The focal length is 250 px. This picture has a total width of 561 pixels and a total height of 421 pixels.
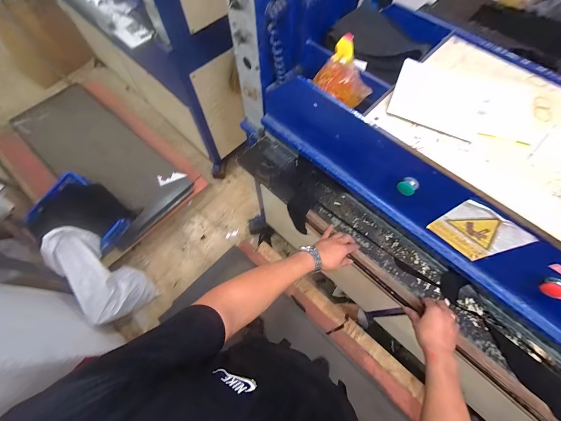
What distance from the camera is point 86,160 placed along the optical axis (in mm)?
2030

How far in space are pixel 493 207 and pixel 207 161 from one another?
191.6 centimetres

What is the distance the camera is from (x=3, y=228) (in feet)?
4.87

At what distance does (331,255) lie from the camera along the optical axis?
0.62 m

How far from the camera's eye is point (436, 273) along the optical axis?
0.69 m

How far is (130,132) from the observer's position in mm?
2049

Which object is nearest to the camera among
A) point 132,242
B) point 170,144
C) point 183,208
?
point 132,242

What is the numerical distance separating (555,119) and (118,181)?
2474 mm

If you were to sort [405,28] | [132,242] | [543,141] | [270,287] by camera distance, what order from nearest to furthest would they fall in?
[270,287] < [543,141] < [405,28] < [132,242]

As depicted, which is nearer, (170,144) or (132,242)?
(132,242)

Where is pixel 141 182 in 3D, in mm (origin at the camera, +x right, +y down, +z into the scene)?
(-1156, -230, 2084)

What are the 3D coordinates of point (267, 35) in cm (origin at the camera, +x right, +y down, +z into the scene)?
(-3.1, -42.5, 60.8)

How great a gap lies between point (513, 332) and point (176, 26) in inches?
61.97

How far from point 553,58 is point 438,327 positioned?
1.46 meters

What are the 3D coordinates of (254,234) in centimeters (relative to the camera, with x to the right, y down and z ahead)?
(-18.8, 17.5, 184.2)

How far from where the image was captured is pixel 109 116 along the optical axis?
2037 mm

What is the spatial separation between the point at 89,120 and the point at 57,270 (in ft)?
4.20

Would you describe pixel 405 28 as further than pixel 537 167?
Yes

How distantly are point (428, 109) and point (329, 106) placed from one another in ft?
0.73

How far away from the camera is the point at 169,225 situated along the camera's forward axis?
1.85m

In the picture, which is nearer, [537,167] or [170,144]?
[537,167]

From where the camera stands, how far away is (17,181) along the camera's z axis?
1.86m

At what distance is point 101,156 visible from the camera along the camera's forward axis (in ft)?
6.71
